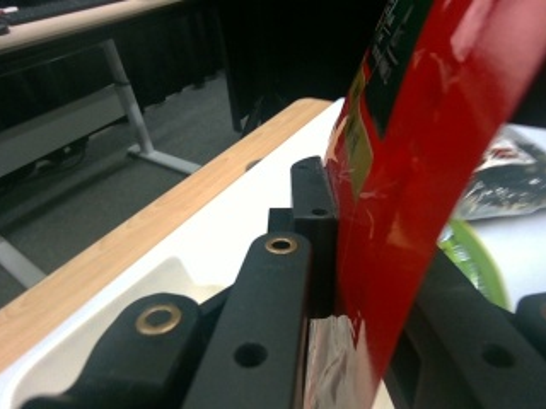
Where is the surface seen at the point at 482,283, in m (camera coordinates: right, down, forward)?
(0.175, 0.066, 0.296)

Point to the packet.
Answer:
[417, 171]

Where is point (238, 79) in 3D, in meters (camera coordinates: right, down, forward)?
(-0.141, -0.514, 1.531)

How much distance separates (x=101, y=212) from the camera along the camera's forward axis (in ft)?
5.212

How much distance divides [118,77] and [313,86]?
0.891m

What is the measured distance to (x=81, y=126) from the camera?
5.443 feet

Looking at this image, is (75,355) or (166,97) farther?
(166,97)

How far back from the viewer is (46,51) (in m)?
1.138

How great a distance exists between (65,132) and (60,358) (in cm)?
162.2

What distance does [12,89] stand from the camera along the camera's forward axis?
58.49 inches

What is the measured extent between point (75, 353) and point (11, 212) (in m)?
1.752

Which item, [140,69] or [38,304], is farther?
[140,69]

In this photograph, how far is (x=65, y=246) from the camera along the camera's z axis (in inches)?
56.56

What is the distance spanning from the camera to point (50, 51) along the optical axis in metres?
1.146

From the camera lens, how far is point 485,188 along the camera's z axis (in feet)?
1.240

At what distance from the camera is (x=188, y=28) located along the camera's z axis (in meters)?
2.461

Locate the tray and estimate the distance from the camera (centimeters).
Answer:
(77, 348), 23.4 centimeters

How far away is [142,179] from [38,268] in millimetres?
571

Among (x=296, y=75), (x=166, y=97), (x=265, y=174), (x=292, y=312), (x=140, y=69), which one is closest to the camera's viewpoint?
(x=292, y=312)
